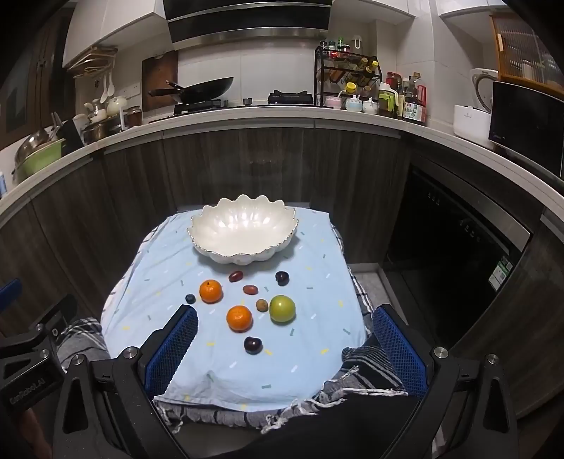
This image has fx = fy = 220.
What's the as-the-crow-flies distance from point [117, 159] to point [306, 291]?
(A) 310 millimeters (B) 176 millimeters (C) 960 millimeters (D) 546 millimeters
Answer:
C
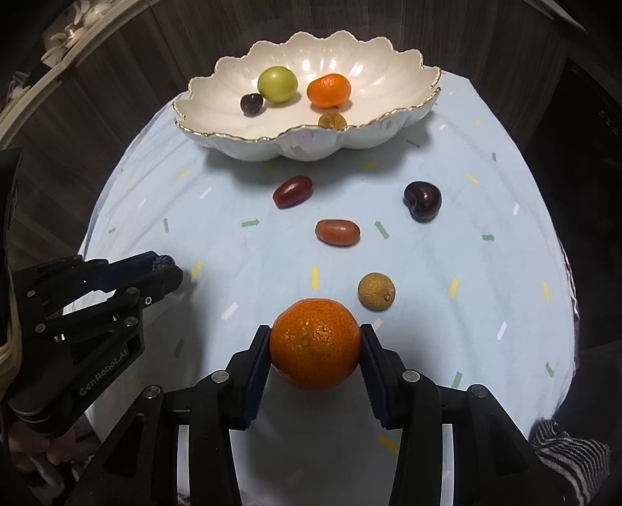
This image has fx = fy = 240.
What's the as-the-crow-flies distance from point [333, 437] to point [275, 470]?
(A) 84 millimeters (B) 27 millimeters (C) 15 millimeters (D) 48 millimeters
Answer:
D
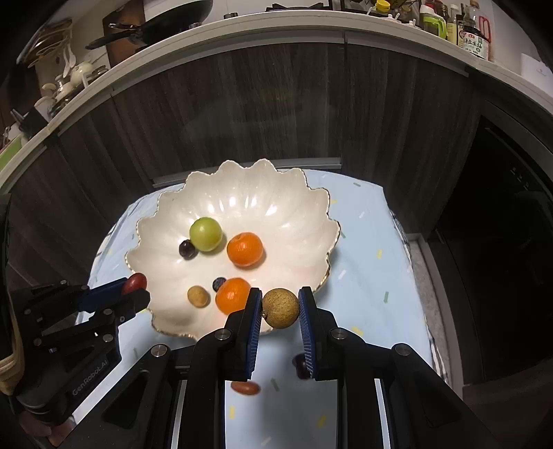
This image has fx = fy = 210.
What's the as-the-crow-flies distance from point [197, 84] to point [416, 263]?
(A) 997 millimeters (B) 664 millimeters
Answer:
A
